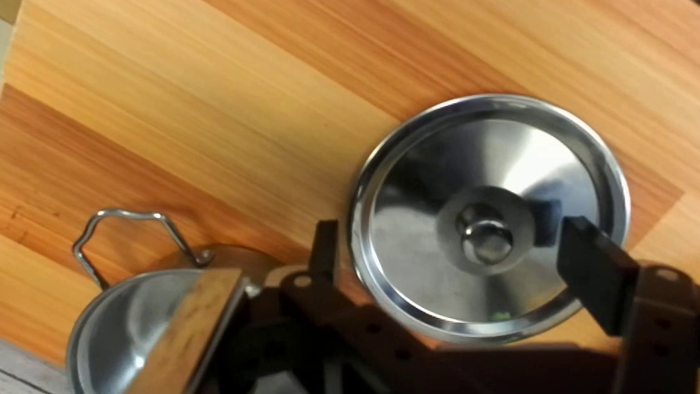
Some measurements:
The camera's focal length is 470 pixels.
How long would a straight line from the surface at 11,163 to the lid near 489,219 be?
It's about 17.3 centimeters.
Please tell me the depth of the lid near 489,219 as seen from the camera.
I'd estimate 16.2 centimeters.
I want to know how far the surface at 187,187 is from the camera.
About 17.3 centimeters.
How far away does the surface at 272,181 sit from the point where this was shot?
Looks like 16.9 centimeters.
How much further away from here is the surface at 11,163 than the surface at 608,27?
By about 4.0 centimeters.
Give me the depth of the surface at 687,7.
It's 13.4 centimeters away.
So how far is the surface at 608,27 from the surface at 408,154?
Just about 7.2 centimeters.
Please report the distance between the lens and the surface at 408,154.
Approximately 15.9 centimeters.
